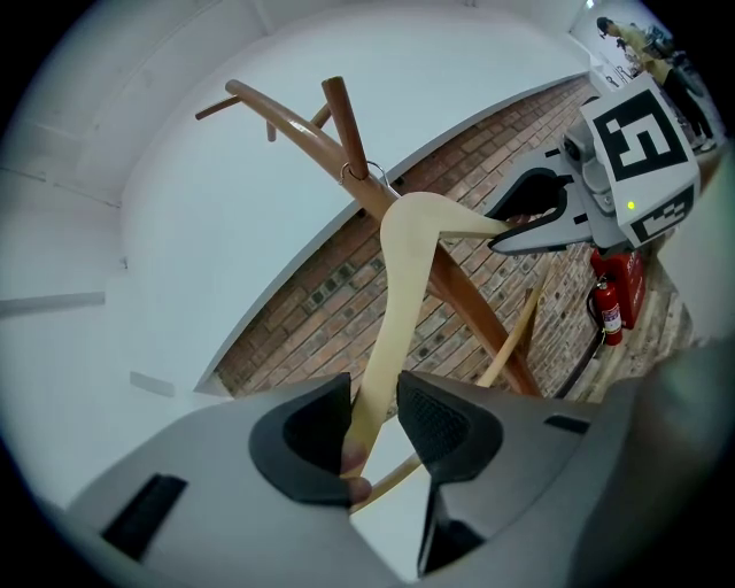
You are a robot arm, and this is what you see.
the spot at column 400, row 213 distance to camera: 13.1 cm.
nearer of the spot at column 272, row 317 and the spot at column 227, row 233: The spot at column 227, row 233.
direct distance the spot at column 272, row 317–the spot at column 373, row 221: 53.4 cm.
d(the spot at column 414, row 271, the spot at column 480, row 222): 10.0 cm.
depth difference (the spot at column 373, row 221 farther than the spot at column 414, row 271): 46.7 cm.
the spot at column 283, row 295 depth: 62.3 cm.
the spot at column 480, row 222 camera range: 14.9 cm.
